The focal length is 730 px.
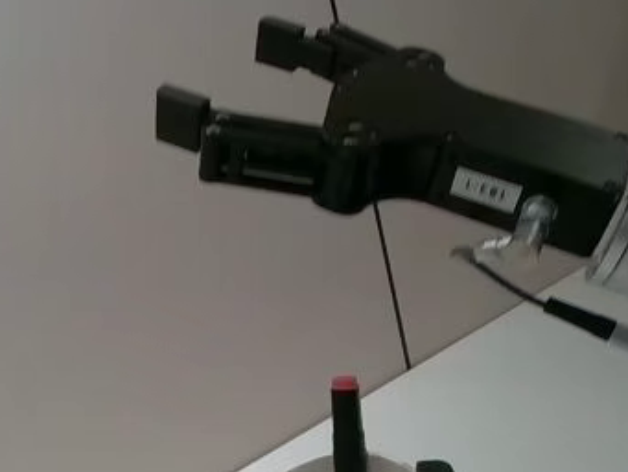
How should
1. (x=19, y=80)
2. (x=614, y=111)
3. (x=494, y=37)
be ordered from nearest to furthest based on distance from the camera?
(x=19, y=80)
(x=494, y=37)
(x=614, y=111)

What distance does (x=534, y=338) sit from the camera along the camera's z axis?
0.628m

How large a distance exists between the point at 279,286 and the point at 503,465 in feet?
0.639

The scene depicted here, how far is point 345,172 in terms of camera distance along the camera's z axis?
0.684 ft

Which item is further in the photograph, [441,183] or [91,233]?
[91,233]

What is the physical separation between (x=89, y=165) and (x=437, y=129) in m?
0.291

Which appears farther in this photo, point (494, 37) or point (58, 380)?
point (494, 37)

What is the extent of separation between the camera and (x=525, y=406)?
0.546 meters

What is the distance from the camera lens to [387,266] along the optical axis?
1.951 ft

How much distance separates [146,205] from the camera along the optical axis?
18.49 inches

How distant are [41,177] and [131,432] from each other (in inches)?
7.24

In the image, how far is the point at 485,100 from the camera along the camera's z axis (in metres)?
0.228

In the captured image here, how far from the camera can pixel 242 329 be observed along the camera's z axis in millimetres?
524

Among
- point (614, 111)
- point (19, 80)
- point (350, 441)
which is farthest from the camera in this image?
point (614, 111)

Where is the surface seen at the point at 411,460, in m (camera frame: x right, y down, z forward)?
(0.067, 0.156, 0.511)

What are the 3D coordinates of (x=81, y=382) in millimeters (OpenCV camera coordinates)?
(-152, 96, 461)

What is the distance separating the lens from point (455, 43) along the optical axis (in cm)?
59.8

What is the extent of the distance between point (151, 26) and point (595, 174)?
0.326 meters

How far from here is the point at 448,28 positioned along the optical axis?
1.942 ft

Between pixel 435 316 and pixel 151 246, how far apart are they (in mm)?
268

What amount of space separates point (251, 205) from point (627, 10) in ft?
1.407

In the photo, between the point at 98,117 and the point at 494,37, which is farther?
the point at 494,37

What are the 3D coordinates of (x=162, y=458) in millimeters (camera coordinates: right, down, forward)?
(-107, 157, 502)
